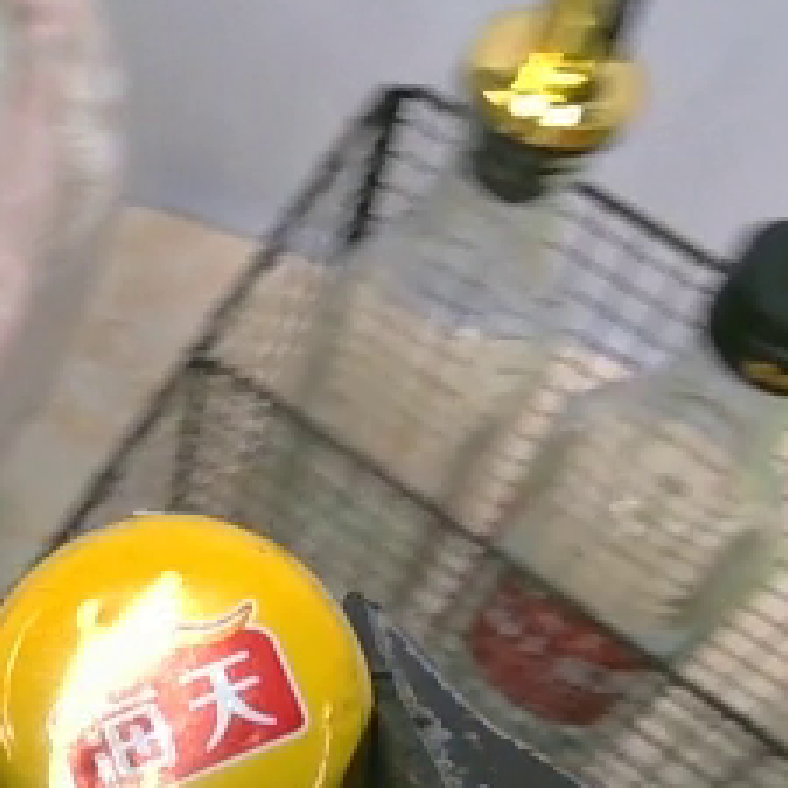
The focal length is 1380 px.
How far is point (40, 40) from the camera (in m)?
0.321
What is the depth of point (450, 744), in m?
0.102
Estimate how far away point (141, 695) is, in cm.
10.8
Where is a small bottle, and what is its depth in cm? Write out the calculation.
Pixel: (642, 534)
Edge pixels: (560, 418), (779, 528)
Size in pixels = sqrt((779 - 560)**2 + (528 - 418)**2) = 245 px
Physical size ~ 5.8 cm
Distance from the camera = focal length * physical size / size in pixels = 1380 * 5.8 / 245 = 32.7 cm
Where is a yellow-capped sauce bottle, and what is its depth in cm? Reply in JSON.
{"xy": [166, 684], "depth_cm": 10.8}
